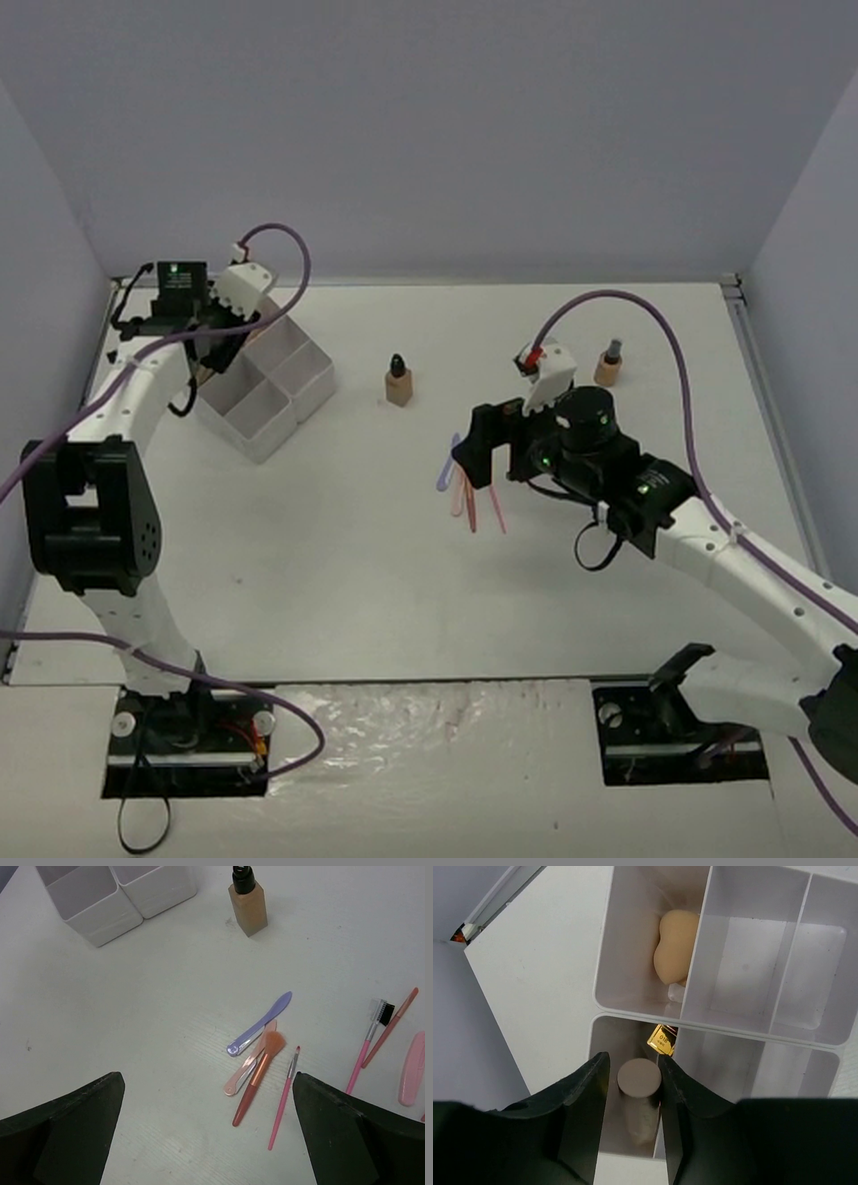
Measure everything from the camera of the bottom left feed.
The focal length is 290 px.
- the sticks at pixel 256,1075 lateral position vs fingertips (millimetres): right: 56
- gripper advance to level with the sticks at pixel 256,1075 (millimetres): 99
